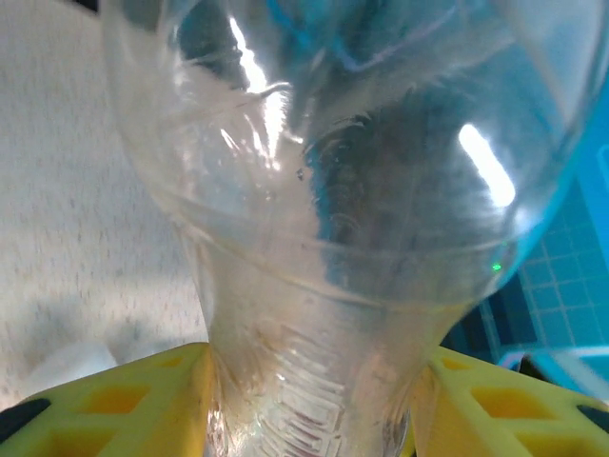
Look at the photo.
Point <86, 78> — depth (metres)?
0.371m
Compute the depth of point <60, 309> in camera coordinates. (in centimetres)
29.6cm
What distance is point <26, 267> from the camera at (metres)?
0.284m
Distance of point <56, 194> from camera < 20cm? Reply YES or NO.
NO
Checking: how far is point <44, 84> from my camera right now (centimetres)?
33.3cm
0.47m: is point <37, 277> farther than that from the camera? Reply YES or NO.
NO
